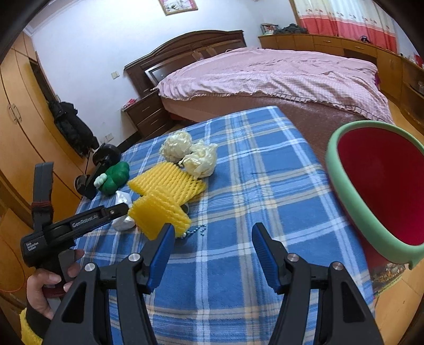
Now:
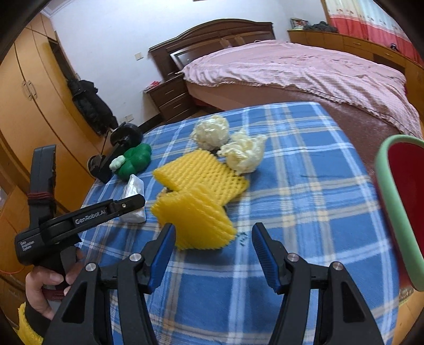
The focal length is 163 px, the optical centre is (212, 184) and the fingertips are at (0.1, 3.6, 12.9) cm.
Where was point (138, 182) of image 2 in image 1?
[123, 195]
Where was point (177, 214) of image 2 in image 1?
[146, 213]
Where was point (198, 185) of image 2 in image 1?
[158, 188]
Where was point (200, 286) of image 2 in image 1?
[171, 272]
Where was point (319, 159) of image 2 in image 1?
[269, 157]
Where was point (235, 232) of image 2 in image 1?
[195, 225]
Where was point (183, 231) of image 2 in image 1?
[153, 227]
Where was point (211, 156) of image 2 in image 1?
[174, 166]
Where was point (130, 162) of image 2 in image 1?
[111, 178]
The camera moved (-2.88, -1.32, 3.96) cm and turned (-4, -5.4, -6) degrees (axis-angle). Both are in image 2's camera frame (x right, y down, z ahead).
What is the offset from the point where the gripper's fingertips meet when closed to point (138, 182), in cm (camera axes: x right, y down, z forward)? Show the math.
In image 1: (123, 195)
Lens distortion: too large to triangulate
Depth ≈ 22.5 cm
Right of the camera ≈ -11.1 cm
Down from the camera ≈ -0.3 cm
From the fingertips = (right, down, depth) − fingertips = (-11.1, -0.3, 22.5) − (0.1, 3.6, 12.9) = (-11.2, -3.9, 9.6) cm
Is that point where the fingertips would close? no
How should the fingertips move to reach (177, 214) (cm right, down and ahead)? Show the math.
In image 1: (146, 213)
Lens distortion: small
Without the rotation = (146, 213) rotated by (4, 5.4, 6) degrees = (162, 195)
Parallax in y = 195 − 214 = -19 px
Pixels from centre = 195 − 184 = 11 px
Depth = (focal length × move down − pixels from centre × move ahead) / parallax = (163 × (-1.32) − 11 × 3.96) / (-19) = (-215.16 − 43.56) / (-19) = -258.72 / (-19) = 13.6 cm
Right of the camera ≈ -3.1 cm
Down from the camera ≈ 2.5 cm
From the fingertips = (right, down, depth) − fingertips = (-3.1, 2.5, 13.6) − (0.1, 3.6, 12.9) = (-3.2, -1.1, 0.7) cm
Is that point where the fingertips would close? maybe
